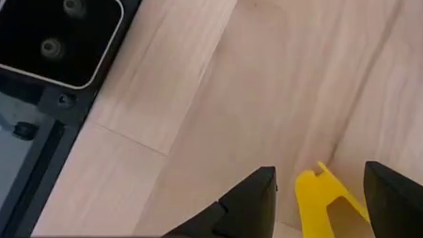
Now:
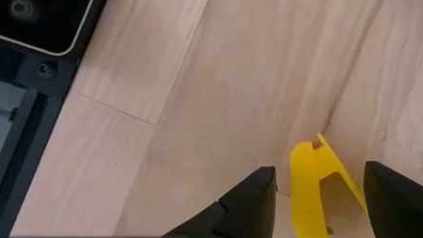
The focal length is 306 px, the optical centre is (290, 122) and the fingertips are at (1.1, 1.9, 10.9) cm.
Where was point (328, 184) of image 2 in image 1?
[335, 209]
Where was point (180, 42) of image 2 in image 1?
[193, 76]
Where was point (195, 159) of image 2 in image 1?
[205, 187]
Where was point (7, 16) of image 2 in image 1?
[38, 54]
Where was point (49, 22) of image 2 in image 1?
[72, 58]
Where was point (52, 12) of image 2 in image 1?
[75, 50]
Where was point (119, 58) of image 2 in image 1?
[135, 90]
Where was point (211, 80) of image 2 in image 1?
[221, 113]
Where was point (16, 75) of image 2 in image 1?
[37, 104]
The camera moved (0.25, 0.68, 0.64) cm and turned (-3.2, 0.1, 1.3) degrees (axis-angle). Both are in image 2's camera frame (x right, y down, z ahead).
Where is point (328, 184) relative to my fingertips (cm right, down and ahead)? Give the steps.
Same point in image 1: (335, 209)
Lens distortion: small
With the camera's turn undone = (335, 209) rotated by (3.2, -0.1, -1.3) degrees = (336, 190)
Shift in x = 336 - 328 = 8 px, too small to triangulate
Estimated depth ~ 12.1 cm
Right of the camera = (x - centre x) * depth / focal length = (328 - 290) * 12.1 / 306 = 1.5 cm
Down from the camera = (y - centre y) * depth / focal length = (184 - 122) * 12.1 / 306 = 2.5 cm
Offset = (right, down, depth) - fingertips = (1.5, 2.5, 12.1) - (1.1, 1.9, 10.9) = (0.4, 0.6, 1.2) cm
Would closing now pinch that exact spot? maybe
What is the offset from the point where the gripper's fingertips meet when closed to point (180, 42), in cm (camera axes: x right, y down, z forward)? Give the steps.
Same point in image 1: (193, 76)
Lens distortion: small
With the camera's turn undone = (193, 76) rotated by (3.2, -0.1, -1.3) degrees = (190, 61)
Shift in y = 61 - 42 = 19 px
Pixels from centre = 61 - 122 = -61 px
Depth = (focal length * move down - pixels from centre * move ahead) / shift = (306 * 0.68 - (-61) * 0.64) / 19 = (208.08 - (-39.04)) / 19 = 247.12 / 19 = 13.0 cm
Right of the camera = (x - centre x) * depth / focal length = (180 - 290) * 13.0 / 306 = -4.7 cm
Down from the camera = (y - centre y) * depth / focal length = (42 - 122) * 13.0 / 306 = -3.4 cm
Offset = (right, down, depth) - fingertips = (-4.7, -3.4, 13.0) - (1.1, 1.9, 10.9) = (-5.8, -5.3, 2.1) cm
Would closing now pinch that exact spot? no
